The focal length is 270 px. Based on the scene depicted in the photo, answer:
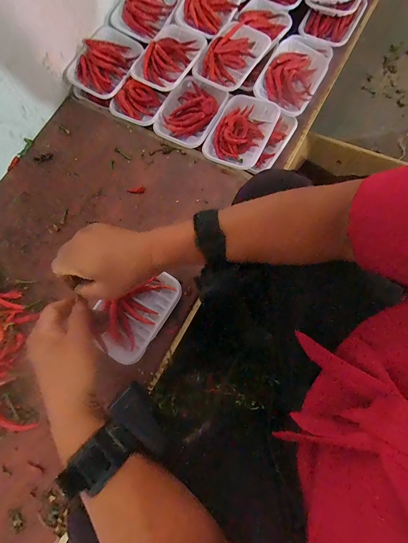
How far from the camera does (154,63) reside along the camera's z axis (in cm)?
46.9

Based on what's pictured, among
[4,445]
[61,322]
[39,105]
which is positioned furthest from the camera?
[39,105]

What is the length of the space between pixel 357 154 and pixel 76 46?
59.3 centimetres

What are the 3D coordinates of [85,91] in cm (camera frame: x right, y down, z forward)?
(-21.1, -32.1, 47.6)

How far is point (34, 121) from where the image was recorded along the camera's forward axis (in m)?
0.467

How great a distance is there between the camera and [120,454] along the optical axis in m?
0.251

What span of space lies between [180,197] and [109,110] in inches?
8.41

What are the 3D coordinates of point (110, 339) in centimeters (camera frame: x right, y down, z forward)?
(-12.8, 9.4, 36.8)

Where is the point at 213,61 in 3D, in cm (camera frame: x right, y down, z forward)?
(1.7, -36.1, 46.2)

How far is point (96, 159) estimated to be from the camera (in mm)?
460

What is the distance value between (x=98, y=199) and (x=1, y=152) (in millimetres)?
181

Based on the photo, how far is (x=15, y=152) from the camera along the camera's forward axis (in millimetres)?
463

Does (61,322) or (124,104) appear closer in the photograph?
(61,322)

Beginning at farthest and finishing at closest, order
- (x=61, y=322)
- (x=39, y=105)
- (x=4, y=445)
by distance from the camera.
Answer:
(x=39, y=105) → (x=4, y=445) → (x=61, y=322)

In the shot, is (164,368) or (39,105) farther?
(39,105)

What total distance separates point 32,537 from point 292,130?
699 millimetres

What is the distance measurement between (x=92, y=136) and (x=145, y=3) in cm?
27.3

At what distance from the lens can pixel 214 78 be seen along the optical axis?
0.472 m

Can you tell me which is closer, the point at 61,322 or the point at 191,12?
the point at 61,322

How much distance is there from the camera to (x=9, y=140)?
445 mm

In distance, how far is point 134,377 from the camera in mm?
364

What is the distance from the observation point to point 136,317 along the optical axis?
0.381 meters

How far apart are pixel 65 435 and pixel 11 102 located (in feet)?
1.586
